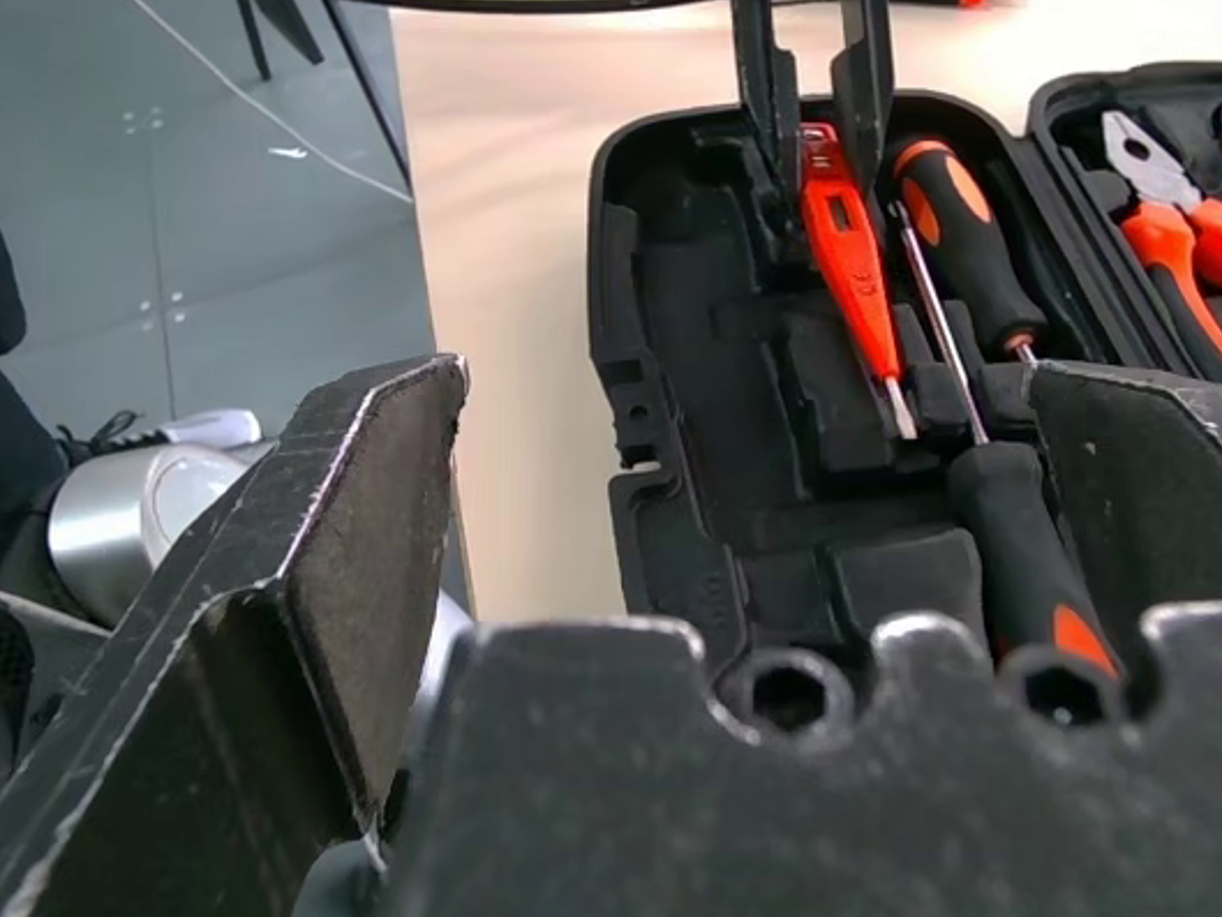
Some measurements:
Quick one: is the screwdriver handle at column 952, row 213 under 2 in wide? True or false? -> true
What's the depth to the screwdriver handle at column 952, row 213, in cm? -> approx. 28.3 cm
